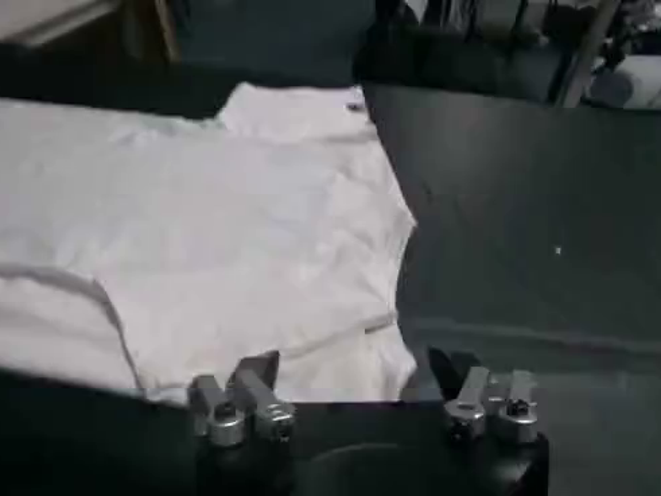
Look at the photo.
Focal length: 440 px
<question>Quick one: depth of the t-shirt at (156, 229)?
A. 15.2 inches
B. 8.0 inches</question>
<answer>A</answer>
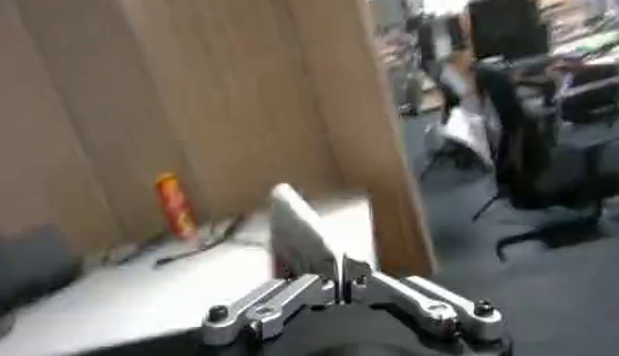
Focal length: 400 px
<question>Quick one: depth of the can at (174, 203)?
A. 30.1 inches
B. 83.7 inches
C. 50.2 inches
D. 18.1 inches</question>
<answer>C</answer>
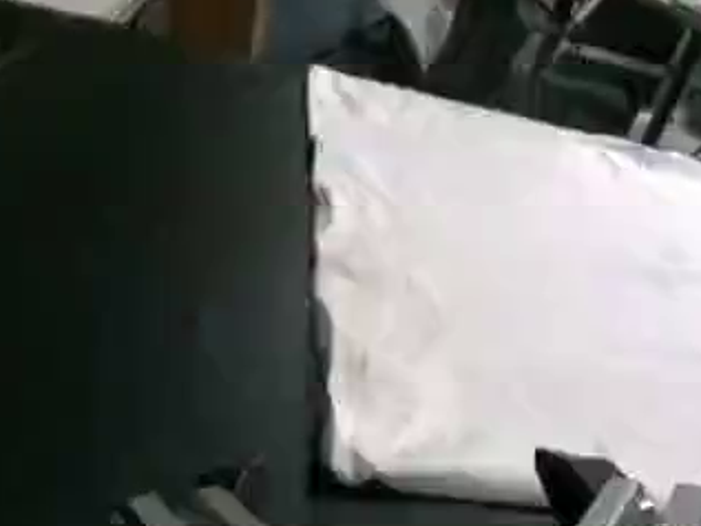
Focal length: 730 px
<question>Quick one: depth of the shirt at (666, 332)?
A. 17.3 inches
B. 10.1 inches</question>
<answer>A</answer>
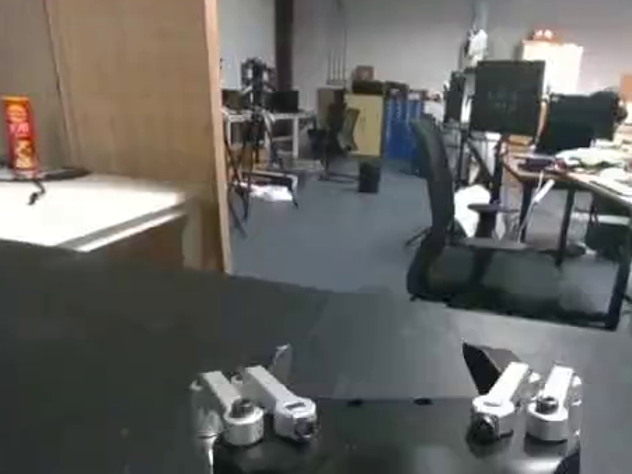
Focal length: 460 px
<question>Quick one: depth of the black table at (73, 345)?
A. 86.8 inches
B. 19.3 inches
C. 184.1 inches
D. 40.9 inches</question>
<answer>B</answer>
